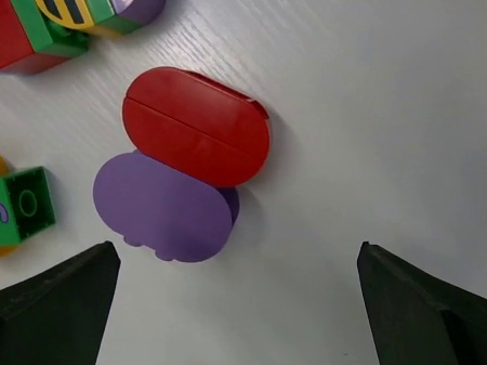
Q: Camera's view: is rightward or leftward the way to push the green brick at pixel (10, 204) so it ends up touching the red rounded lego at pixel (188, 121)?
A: rightward
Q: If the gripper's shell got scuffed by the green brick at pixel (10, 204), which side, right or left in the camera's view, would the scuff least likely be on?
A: right
